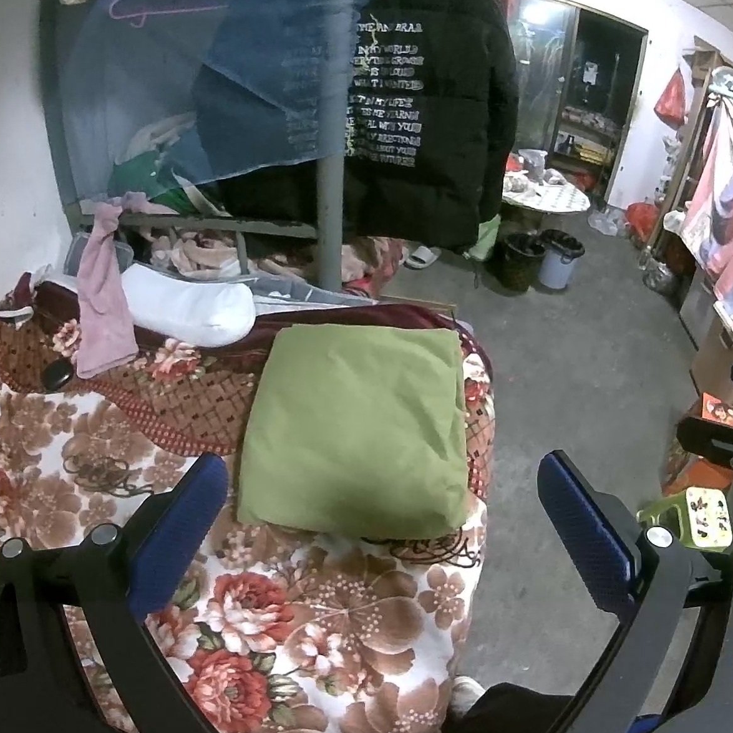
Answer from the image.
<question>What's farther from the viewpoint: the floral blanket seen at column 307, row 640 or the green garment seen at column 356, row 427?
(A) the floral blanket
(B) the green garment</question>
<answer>(B)</answer>
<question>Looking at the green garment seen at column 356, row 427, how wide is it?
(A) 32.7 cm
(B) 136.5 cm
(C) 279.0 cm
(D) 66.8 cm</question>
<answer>(A)</answer>
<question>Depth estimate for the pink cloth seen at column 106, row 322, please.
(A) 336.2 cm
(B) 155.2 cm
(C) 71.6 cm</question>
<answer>(C)</answer>
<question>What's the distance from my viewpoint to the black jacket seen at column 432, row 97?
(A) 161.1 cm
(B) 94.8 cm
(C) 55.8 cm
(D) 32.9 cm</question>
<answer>(C)</answer>
